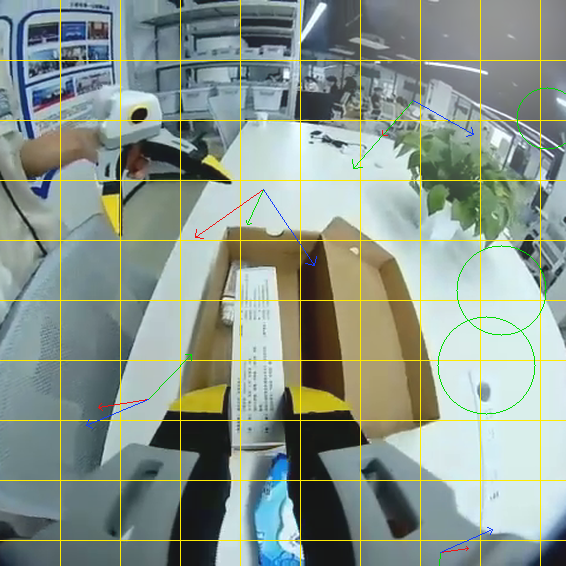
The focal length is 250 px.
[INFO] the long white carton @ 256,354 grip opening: 1.1 inches
